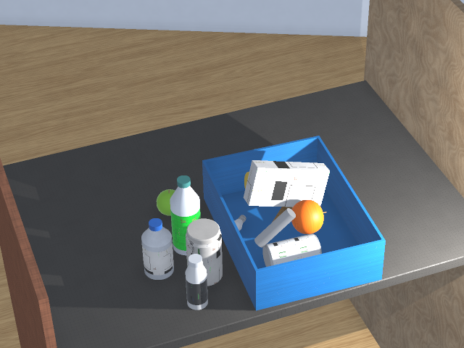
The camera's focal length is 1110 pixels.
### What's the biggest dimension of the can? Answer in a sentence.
I'd guess 0.4 feet.

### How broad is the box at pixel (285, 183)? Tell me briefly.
The box at pixel (285, 183): about 0.3 feet.

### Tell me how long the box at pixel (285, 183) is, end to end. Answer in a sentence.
That's around 0.6 feet.

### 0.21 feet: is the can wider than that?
no

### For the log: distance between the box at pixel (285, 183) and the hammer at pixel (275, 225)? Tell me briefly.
Roughly 0.4 feet.

